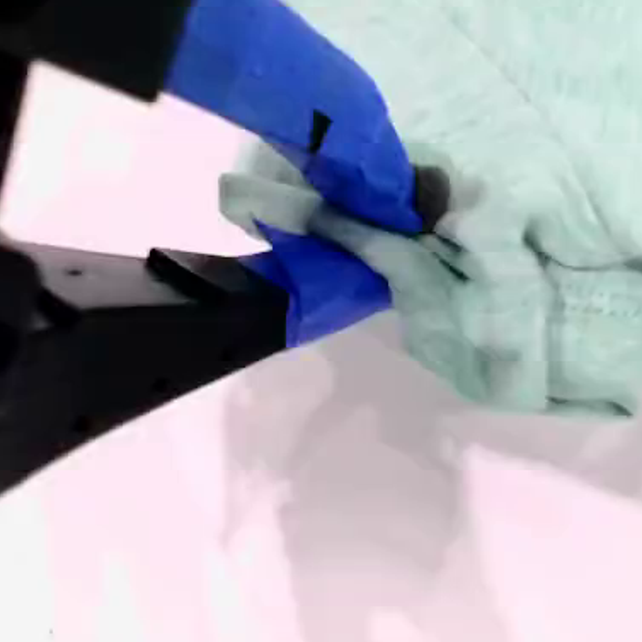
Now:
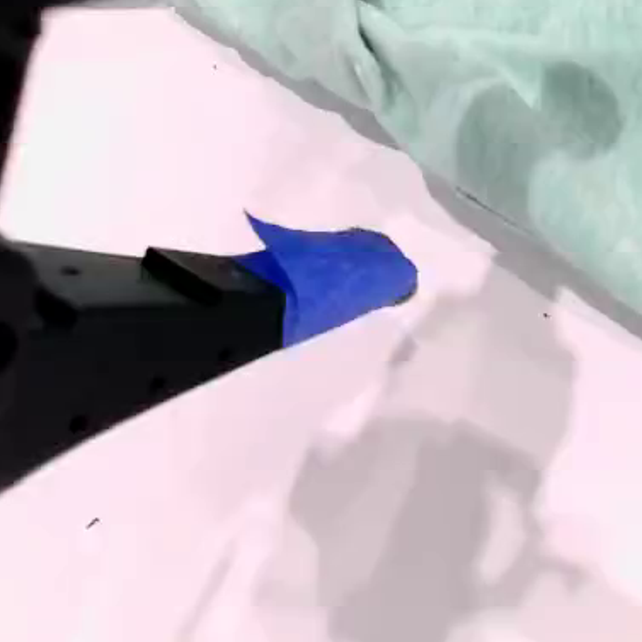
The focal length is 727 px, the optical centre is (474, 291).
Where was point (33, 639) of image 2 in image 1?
out of view
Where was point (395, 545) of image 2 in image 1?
out of view
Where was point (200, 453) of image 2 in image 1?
out of view
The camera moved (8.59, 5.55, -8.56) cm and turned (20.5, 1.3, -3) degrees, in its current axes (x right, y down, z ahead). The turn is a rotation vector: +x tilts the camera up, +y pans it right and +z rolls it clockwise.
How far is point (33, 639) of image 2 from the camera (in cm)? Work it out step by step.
Match in image 1: out of view, so can't triangulate
Depth by eye ~ 18.7 cm
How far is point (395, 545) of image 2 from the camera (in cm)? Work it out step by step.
Match in image 1: out of view, so can't triangulate
Depth by eye ~ 14.0 cm
